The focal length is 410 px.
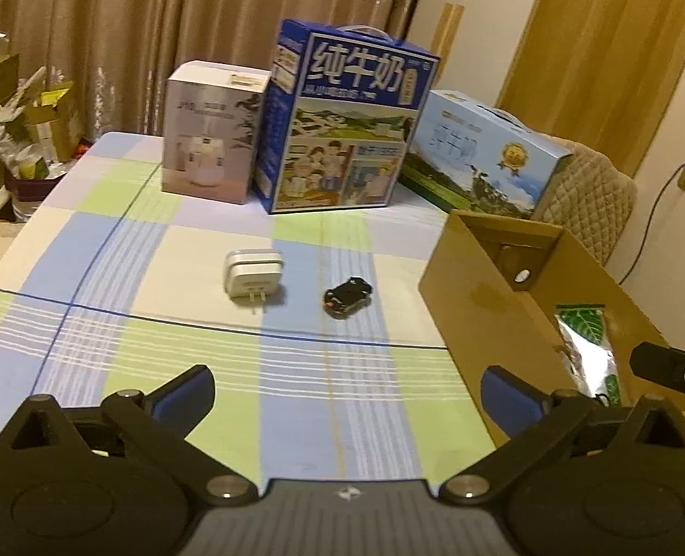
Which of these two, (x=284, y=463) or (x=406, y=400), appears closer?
(x=284, y=463)

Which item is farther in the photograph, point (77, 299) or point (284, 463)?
point (77, 299)

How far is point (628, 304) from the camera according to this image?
42.6cm

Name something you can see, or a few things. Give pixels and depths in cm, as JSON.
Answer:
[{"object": "green-and-silver packet", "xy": [587, 340], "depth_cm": 42.4}, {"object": "checked tablecloth", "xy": [152, 274], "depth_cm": 44.2}, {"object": "white appliance box", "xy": [212, 134], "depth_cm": 51.7}, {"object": "tall blue milk carton", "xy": [346, 123], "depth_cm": 54.8}, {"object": "light blue milk carton", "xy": [486, 154], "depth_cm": 65.3}, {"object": "small black toy car", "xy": [347, 296], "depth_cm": 47.7}]

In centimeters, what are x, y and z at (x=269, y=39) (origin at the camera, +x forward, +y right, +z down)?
(133.3, -27.8, -89.1)

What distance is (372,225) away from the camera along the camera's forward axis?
648mm

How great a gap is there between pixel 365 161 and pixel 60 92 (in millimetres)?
926

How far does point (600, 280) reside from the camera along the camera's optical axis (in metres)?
0.473

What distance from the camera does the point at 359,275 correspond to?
1.780ft

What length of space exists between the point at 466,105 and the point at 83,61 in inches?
58.34

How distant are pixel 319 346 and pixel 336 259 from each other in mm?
159

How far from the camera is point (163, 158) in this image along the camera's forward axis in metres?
0.534

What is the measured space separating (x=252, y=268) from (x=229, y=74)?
291mm

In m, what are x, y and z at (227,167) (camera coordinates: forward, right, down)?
(0.553, -0.164, -0.157)

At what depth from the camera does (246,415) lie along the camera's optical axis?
34.4 cm

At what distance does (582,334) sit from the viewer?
430 millimetres

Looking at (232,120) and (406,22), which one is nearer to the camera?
(232,120)

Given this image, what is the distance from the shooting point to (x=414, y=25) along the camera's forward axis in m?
1.230
